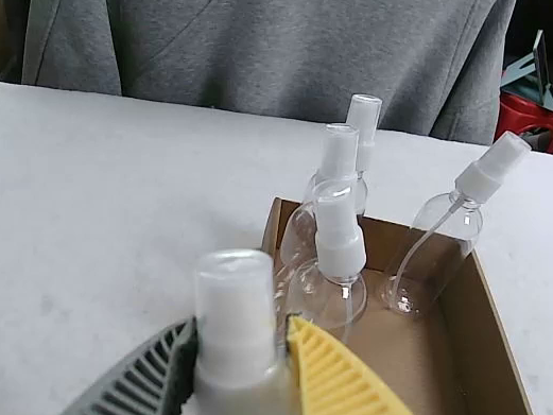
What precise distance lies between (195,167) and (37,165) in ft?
0.498

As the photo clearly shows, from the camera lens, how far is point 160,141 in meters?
0.517

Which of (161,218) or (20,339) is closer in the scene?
(20,339)

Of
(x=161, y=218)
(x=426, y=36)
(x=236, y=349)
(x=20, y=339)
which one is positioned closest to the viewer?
(x=236, y=349)

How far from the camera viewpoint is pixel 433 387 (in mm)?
356

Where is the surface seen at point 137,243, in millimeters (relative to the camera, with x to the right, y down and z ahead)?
(-119, 31, 404)

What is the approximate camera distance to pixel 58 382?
0.303 metres

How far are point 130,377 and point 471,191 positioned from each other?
28.5 centimetres

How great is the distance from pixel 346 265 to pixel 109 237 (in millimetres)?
232

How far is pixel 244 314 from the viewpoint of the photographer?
11.1cm

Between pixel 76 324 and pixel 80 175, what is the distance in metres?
0.170

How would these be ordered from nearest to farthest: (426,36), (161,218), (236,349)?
(236,349), (161,218), (426,36)

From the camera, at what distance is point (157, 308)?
359 mm

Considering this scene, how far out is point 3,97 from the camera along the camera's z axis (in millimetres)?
533

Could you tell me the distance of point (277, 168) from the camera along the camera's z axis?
515 millimetres

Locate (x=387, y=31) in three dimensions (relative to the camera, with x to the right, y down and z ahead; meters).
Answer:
(0.134, -0.212, 0.595)

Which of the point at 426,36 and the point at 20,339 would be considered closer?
the point at 20,339

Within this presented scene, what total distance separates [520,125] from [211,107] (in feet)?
3.932

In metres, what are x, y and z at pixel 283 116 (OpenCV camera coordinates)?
(0.010, -0.122, 0.648)

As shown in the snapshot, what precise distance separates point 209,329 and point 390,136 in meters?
0.565

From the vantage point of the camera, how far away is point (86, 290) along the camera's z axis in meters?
0.360

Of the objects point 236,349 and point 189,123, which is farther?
point 189,123

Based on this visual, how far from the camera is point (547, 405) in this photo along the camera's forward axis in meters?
0.360
